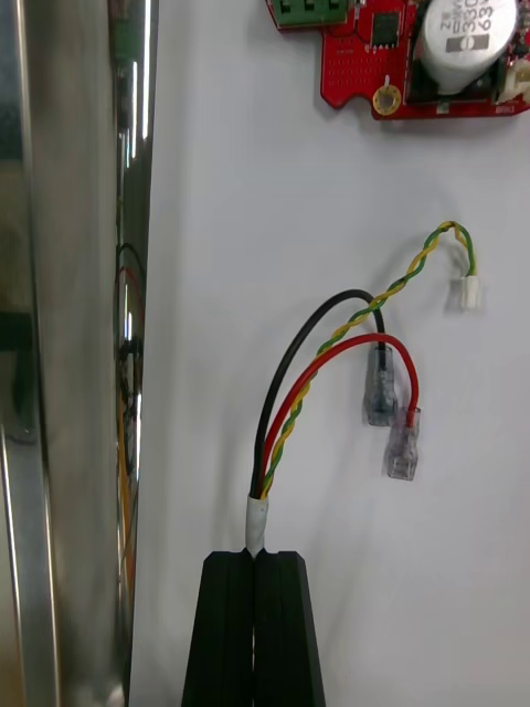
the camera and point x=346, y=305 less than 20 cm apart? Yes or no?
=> yes
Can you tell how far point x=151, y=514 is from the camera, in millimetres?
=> Looks like 139 mm.
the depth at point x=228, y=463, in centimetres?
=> Point x=228, y=463 sits about 13.2 cm away.
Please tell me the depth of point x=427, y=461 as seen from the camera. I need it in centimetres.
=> Roughly 12.9 cm.
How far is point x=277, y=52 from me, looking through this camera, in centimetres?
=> The camera is 10.0 cm from point x=277, y=52.
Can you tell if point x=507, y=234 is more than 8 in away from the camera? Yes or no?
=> no
